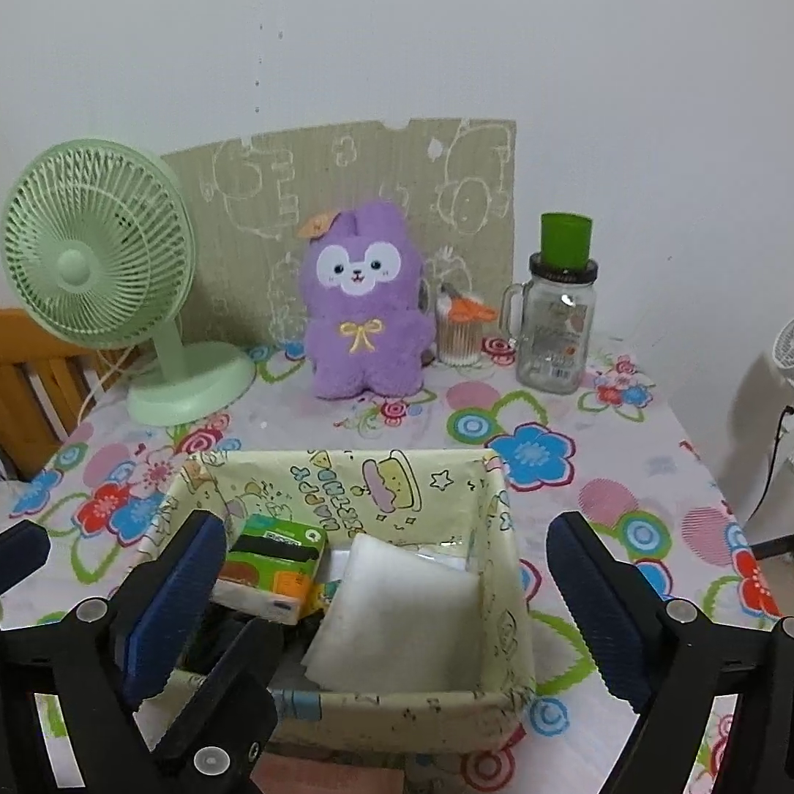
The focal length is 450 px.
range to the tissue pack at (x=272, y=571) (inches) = 9.3
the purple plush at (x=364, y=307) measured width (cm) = 13.6
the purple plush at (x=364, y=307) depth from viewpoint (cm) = 45.3
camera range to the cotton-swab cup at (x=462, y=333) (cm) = 50.5
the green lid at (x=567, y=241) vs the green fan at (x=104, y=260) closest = green fan
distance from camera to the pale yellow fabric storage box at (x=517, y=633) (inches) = 6.4
